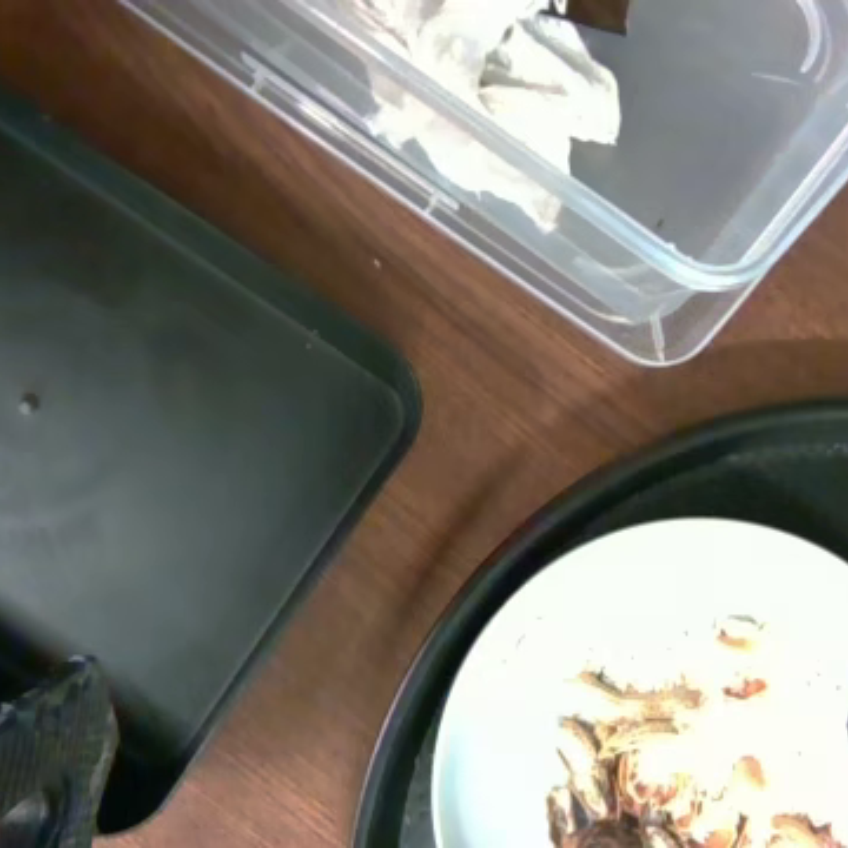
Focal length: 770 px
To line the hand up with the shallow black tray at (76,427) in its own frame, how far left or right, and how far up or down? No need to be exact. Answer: It's 0.16 metres to the left and 0.06 metres down.
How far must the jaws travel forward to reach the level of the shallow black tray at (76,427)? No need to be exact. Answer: Roughly 0.19 metres ahead of the tips.
